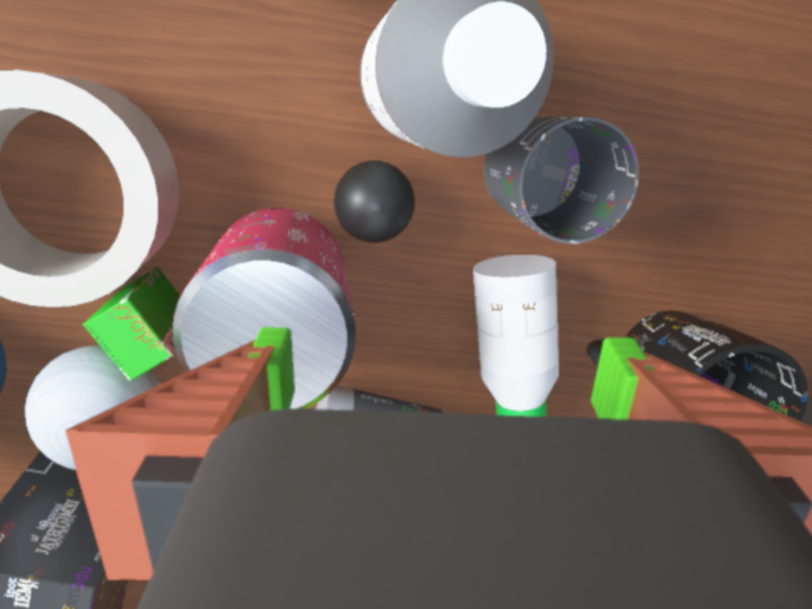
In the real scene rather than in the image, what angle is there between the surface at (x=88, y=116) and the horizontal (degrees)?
approximately 0°

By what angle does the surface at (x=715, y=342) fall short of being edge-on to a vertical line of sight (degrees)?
approximately 3°

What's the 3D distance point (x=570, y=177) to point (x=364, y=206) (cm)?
approximately 12.3 cm

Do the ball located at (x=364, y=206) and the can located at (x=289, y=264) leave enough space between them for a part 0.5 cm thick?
yes

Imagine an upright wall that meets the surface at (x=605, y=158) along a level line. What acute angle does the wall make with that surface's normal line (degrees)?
approximately 89°

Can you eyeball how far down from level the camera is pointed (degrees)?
approximately 71°

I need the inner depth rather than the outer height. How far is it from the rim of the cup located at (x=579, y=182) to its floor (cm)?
approximately 6.2 cm

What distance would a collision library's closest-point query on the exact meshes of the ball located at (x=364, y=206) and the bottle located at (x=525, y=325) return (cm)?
approximately 4.6 cm

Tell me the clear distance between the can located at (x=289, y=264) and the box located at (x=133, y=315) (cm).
approximately 1.9 cm

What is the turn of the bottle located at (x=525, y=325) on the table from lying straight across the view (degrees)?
approximately 84°

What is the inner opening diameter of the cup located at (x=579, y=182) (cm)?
approximately 5.4 cm

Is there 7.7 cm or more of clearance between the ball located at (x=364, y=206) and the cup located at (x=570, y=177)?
no

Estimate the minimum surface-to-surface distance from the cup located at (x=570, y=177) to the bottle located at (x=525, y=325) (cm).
approximately 2.1 cm

